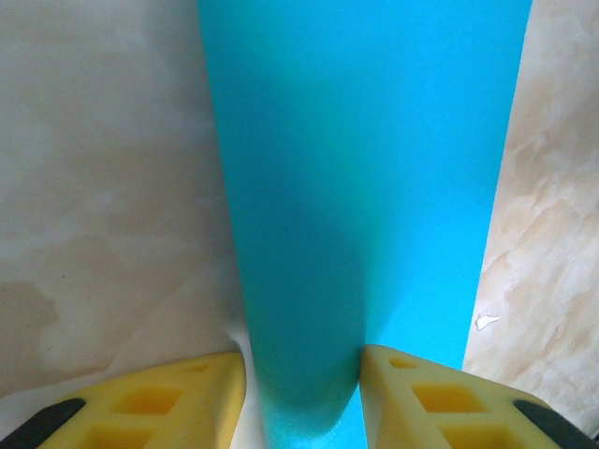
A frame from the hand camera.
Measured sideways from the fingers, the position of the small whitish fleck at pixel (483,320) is 7.5 cm right.
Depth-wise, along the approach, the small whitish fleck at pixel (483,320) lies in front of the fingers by 4.6 cm.
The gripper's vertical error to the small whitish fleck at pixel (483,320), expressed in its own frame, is 2.5 cm down.
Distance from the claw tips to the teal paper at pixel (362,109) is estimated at 6.3 cm.
